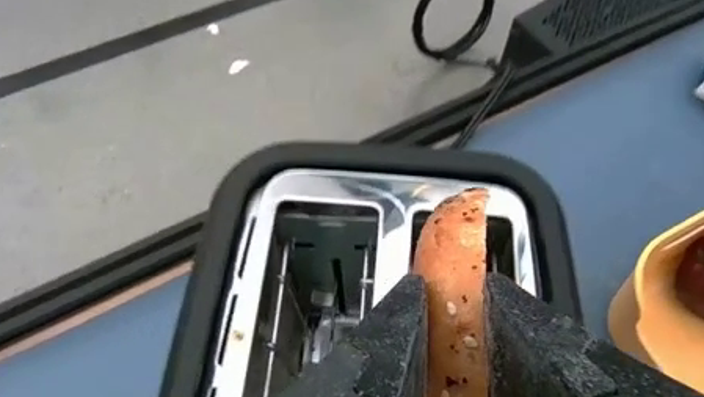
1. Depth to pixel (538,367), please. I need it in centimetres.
Estimated at 6.8 cm.
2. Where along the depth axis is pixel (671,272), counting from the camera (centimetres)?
Roughly 31.5 cm.
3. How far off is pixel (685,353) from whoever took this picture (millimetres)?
304 mm, roughly.
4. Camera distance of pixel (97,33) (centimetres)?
160.4 cm.
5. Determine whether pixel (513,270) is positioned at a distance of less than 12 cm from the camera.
no
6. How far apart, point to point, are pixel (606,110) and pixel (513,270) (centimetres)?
Just about 30.5 cm.
